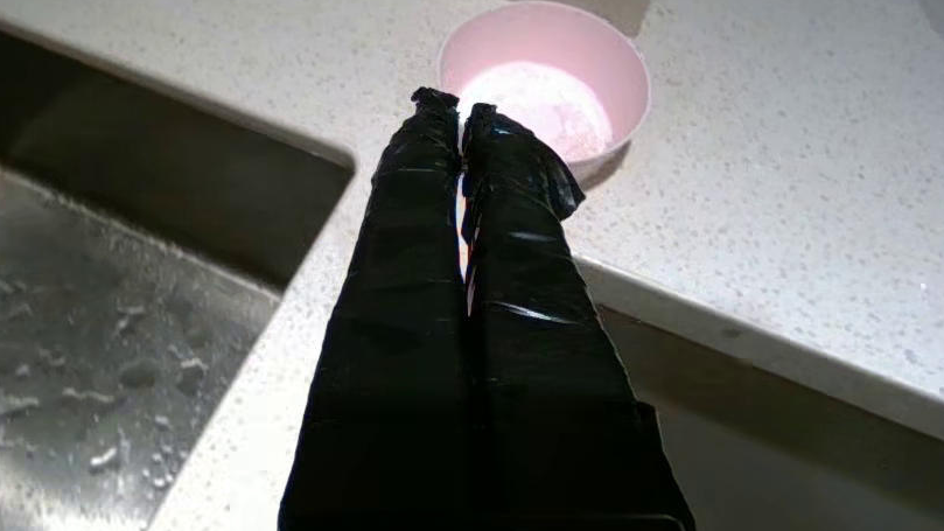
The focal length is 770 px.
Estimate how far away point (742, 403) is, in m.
0.473
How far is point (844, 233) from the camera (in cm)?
43.9
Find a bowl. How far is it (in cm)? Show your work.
Pixel: (537, 60)
Endpoints: (461, 25), (637, 128)
Apparent size = sqrt((637 - 461)^2 + (128 - 25)^2) = 204 px
True size: about 12.2 cm
Distance from the camera = focal length * true size / apparent size = 770 * 12.2 / 204 = 46.0 cm
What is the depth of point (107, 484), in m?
0.553
